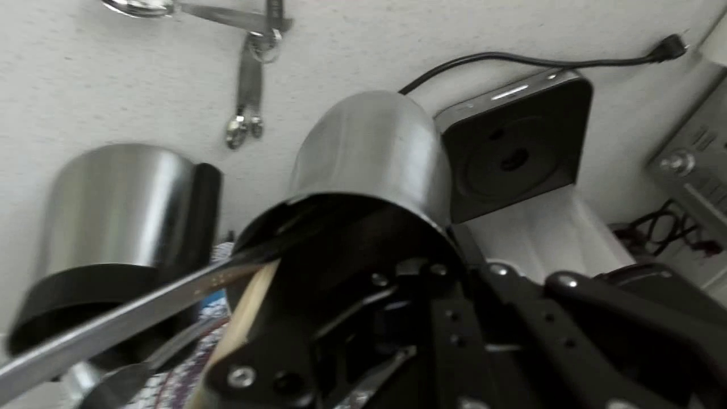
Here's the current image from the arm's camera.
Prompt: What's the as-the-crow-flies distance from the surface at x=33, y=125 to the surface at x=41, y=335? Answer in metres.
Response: I get 0.188 metres.

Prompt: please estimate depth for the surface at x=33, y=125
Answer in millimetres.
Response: Roughly 371 millimetres from the viewpoint.

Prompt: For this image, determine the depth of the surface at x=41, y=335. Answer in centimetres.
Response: About 30.3 centimetres.

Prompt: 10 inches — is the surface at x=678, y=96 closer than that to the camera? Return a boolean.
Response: False

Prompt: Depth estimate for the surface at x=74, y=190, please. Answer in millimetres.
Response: 377 millimetres.

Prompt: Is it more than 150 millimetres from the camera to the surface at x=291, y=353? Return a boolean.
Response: False

